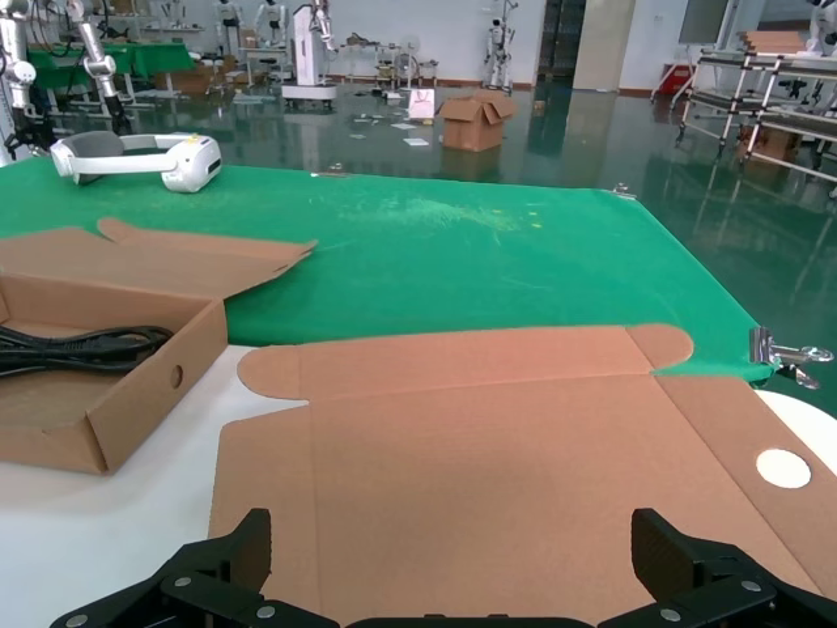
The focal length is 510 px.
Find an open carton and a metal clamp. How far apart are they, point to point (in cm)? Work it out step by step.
Open carton: at (474, 121), depth ≈ 359.8 cm
Metal clamp: at (785, 351), depth ≈ 50.2 cm
Gap in the image plane ≈ 140.9 cm
Depth gap = 359.8 - 50.2 = 309.6 cm
Total distance = sqrt(gap in the image plane^2 + depth gap^2) = sqrt(140.9^2 + 309.6^2) = 340.2 cm
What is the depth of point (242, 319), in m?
0.513
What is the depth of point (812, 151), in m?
3.823
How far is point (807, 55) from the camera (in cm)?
358.1
